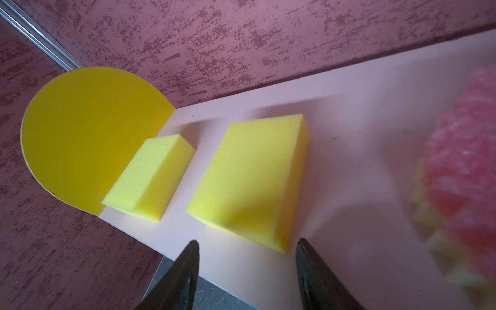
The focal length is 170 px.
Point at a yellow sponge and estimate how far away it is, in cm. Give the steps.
Pixel: (245, 198)
Opposite edges: (235, 233), (279, 117)
Size in pixels = sqrt((279 - 235)^2 + (233 - 117)^2) = 124 px
Physical size ≈ 8.4 cm
Depth = focal length * physical size / size in pixels = 170 * 8.4 / 124 = 11.5 cm
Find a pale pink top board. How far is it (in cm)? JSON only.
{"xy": [371, 106], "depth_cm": 13.6}
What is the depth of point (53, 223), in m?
0.481
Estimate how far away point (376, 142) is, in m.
0.117
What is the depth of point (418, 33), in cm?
20.8
